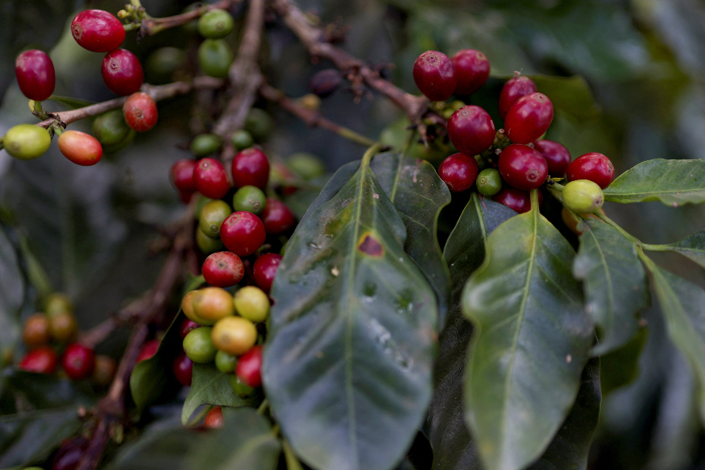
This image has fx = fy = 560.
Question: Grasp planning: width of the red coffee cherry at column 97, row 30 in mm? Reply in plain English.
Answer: Roughly 12 millimeters.

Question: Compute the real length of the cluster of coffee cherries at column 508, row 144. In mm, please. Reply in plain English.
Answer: It's 65 millimeters long.

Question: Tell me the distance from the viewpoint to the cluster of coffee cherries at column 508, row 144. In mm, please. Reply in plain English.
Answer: Close to 165 millimeters.

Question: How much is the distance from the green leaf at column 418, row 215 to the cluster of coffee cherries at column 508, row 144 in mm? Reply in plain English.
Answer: They're about 38 millimeters apart.

